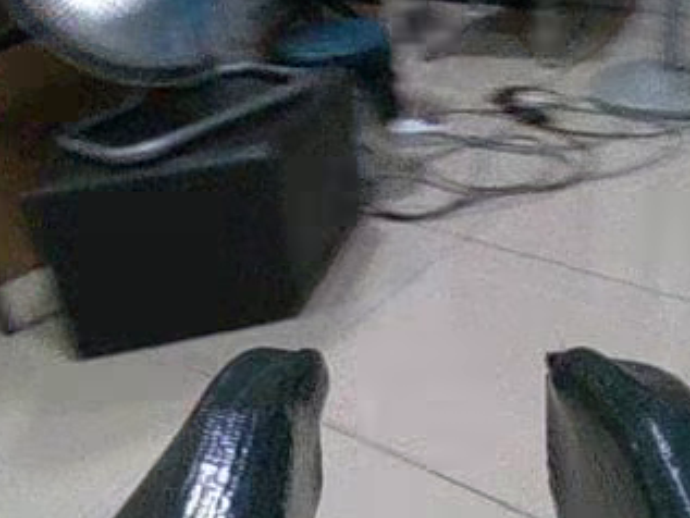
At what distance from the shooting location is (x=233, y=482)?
67 millimetres

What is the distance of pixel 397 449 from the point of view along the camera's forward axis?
1107 millimetres

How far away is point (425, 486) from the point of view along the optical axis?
105.4 cm

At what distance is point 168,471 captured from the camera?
72 mm

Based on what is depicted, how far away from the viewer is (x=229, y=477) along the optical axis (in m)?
0.07

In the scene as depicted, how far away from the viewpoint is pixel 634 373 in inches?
3.58

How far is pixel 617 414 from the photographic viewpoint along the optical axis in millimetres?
78

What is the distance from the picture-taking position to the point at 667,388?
84 millimetres
